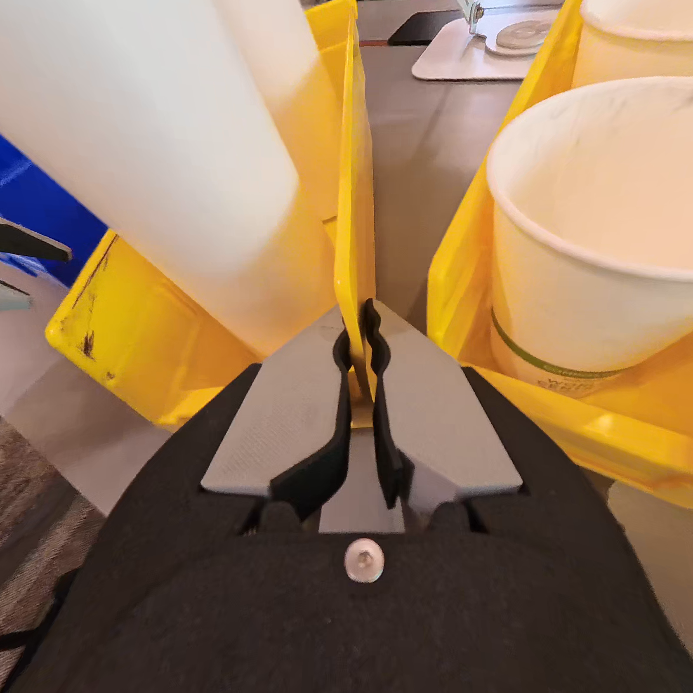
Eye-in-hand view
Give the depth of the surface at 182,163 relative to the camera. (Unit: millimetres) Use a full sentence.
Relative to the camera, the surface at 182,163 sits at a depth of 93 mm.
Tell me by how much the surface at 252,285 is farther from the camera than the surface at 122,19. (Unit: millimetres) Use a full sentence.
The surface at 252,285 is farther from the camera than the surface at 122,19 by 62 mm.
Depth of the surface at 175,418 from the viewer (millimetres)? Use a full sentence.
The surface at 175,418 has a depth from the camera of 151 mm.
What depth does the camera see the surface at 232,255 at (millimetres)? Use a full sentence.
As far as I can tell, the surface at 232,255 is 120 mm from the camera.
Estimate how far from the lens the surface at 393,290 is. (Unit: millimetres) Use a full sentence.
The depth of the surface at 393,290 is 225 mm.
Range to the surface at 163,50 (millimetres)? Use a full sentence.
The surface at 163,50 is at a depth of 77 mm.
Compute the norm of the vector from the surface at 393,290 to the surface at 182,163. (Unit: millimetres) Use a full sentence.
A string stretched from the surface at 393,290 to the surface at 182,163 would measure 154 mm.
